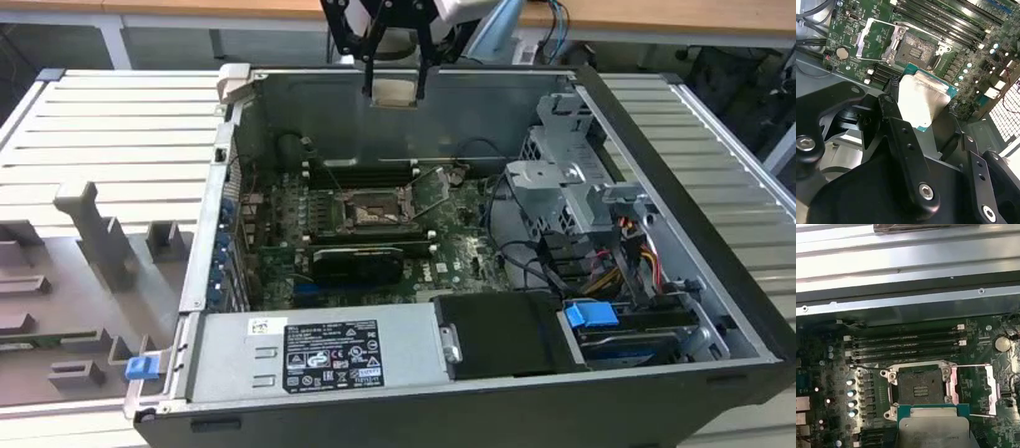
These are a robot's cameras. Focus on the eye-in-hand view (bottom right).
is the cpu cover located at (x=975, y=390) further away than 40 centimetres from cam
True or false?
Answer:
false
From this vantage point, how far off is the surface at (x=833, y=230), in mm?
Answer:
~392 millimetres
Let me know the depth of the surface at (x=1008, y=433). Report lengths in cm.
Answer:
~32.6 centimetres
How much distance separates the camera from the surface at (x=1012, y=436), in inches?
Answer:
~12.8 inches
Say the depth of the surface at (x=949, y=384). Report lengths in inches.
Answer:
~12.9 inches
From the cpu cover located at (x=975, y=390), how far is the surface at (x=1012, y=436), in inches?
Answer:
~3.0 inches
